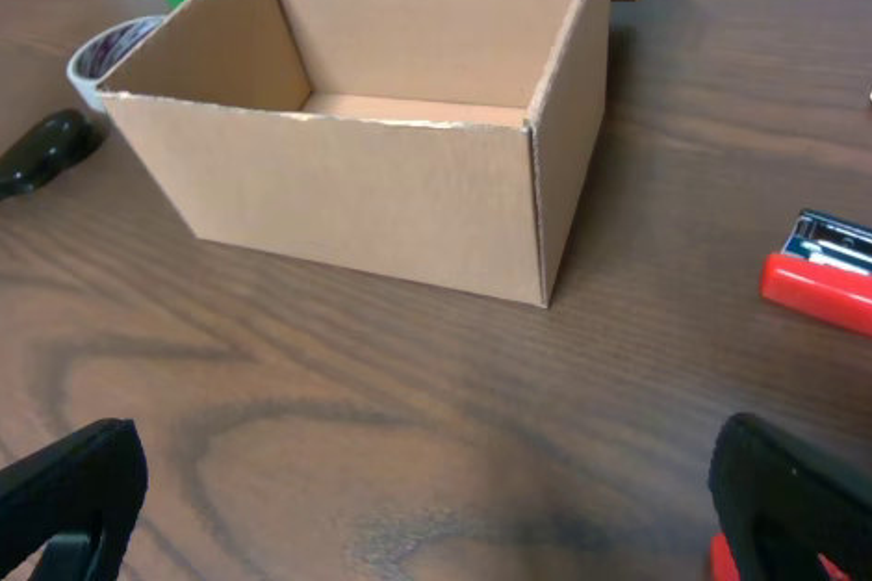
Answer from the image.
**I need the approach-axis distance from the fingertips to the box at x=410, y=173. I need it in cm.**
13.1

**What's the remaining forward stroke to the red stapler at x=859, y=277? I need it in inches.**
4.8

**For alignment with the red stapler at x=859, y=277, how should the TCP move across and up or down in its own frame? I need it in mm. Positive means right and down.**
(158, 30)

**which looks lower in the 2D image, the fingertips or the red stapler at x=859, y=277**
the fingertips

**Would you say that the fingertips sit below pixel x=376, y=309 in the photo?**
yes

